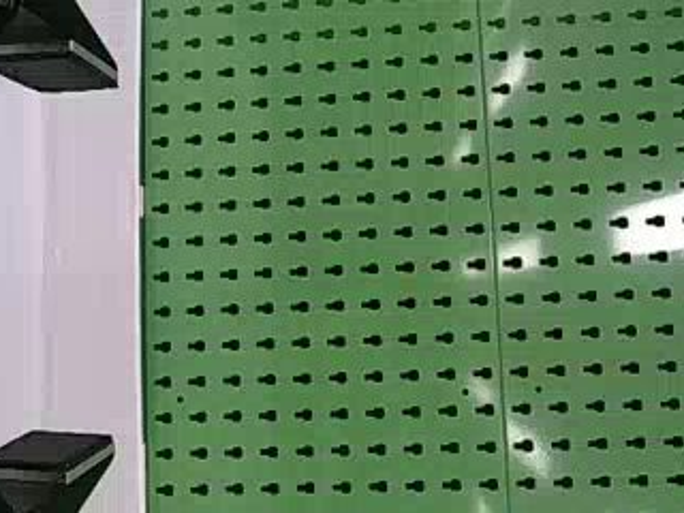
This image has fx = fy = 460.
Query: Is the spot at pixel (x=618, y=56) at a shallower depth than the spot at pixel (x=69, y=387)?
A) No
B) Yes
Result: A
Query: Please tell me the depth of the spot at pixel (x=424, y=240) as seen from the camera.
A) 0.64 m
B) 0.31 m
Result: A
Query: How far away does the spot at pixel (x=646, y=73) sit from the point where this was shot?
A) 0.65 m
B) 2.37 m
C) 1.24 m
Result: A
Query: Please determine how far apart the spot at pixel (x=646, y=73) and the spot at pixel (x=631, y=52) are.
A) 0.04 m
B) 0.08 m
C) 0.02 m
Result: A
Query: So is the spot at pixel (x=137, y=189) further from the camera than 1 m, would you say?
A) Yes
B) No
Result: B
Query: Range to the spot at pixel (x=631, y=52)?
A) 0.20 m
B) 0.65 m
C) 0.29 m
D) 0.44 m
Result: B
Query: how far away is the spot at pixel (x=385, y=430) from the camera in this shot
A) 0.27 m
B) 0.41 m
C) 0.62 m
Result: C
